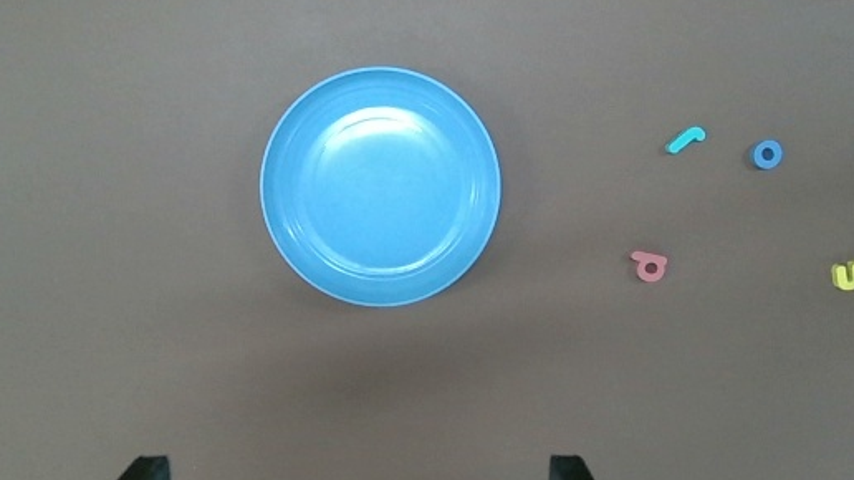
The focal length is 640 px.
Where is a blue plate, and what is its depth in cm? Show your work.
Pixel: (381, 169)
Edge pixels: (296, 102), (464, 271)
Size in the image = √((464 − 296)² + (271 − 102)²) = 238 px
Real size ≈ 19.7 cm
Depth = focal length × real size ÷ size in the image = 640 × 19.7 ÷ 238 = 53.0 cm
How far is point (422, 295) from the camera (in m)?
0.542
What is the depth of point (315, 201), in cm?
54.5
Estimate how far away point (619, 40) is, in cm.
53.8
